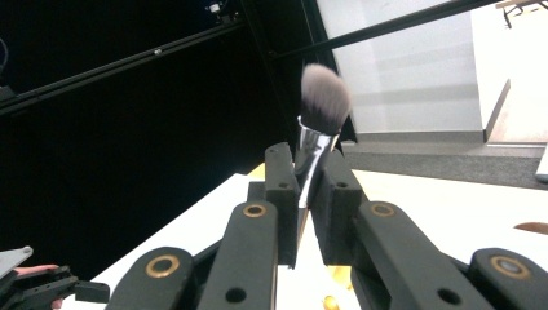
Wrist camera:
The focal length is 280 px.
Q1. depth from camera for point (84, 203)
Measure in cm. Leave out the unit.
A1. 104.5

Q2. For point (169, 105) and point (394, 61), which is farther from the camera?
A2. point (394, 61)

Q3. Can you tell how far point (486, 234) is from the camera (cm)? Leave out the unit.
A3. 29.8

